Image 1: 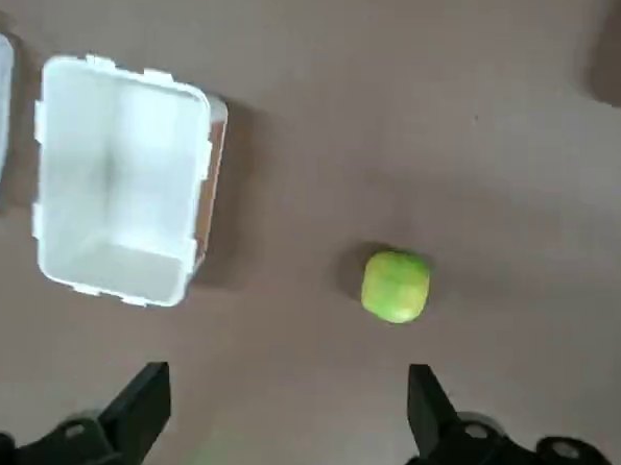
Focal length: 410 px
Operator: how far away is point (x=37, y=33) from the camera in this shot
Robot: roughly 44.3 cm
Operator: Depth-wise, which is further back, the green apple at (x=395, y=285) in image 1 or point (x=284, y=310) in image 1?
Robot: point (x=284, y=310) in image 1
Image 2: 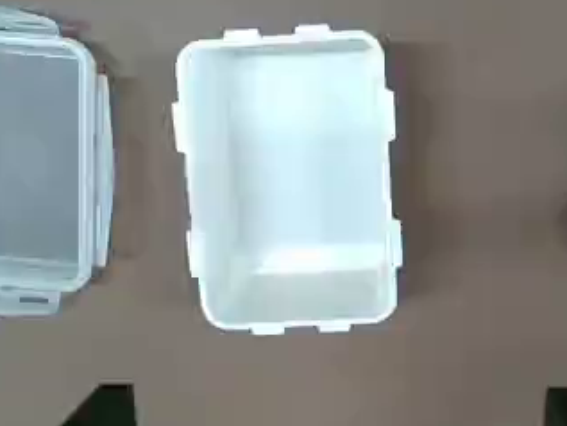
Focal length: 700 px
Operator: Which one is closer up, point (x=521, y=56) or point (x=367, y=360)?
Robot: point (x=521, y=56)
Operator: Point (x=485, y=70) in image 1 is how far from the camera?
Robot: roughly 43.5 cm
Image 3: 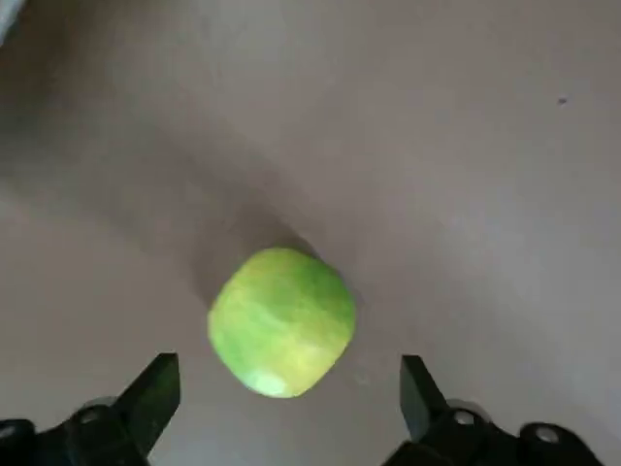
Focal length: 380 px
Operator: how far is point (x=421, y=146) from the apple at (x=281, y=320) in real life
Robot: roughly 13.3 cm
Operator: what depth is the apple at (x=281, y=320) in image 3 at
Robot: roughly 18.9 cm
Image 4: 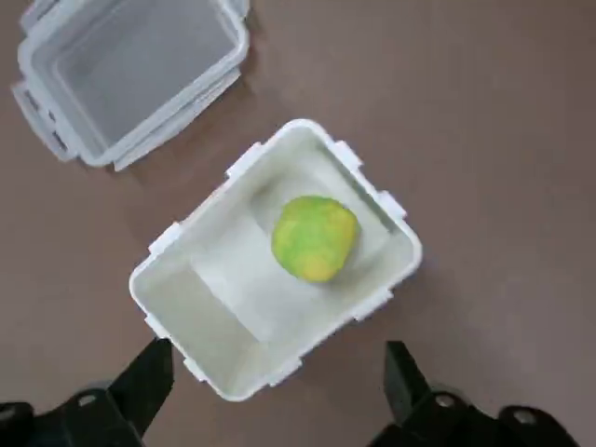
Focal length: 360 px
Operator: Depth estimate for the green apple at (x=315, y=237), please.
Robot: roughly 33.2 cm
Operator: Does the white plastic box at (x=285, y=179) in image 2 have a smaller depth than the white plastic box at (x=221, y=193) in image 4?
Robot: no
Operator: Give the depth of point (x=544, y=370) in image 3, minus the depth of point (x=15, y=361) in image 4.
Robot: -20.2 cm
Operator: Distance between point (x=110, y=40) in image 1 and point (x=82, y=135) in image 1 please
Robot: roughly 11.1 cm
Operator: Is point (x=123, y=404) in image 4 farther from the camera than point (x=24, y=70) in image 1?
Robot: no
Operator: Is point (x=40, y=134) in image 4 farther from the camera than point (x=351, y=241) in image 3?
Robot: yes
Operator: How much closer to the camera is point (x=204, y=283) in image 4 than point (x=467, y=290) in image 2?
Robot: 21.0 cm
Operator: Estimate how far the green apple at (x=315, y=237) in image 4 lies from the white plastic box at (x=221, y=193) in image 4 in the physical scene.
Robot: roughly 9.5 cm
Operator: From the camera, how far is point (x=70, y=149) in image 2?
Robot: roughly 64.4 cm
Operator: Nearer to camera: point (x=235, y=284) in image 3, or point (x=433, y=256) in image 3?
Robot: point (x=235, y=284) in image 3
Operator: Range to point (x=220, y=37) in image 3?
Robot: roughly 21.7 cm
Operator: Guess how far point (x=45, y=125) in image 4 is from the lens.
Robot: roughly 39.2 cm
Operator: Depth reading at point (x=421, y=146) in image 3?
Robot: roughly 22.9 cm
